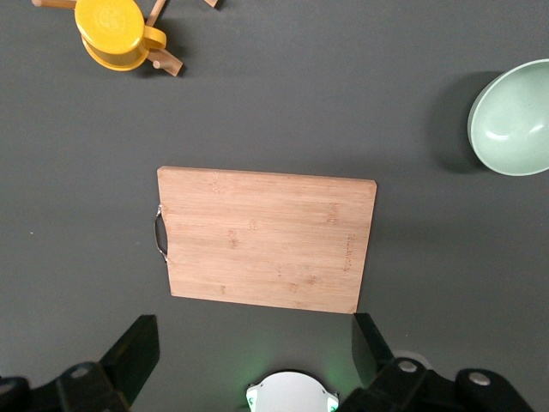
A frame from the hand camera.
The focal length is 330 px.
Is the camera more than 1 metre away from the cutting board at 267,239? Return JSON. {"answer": false}
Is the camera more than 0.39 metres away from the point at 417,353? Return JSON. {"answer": true}
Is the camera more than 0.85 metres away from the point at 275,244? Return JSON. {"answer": false}
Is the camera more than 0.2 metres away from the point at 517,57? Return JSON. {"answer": true}
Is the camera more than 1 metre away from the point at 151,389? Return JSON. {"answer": false}
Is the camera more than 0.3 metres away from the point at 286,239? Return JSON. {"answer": true}
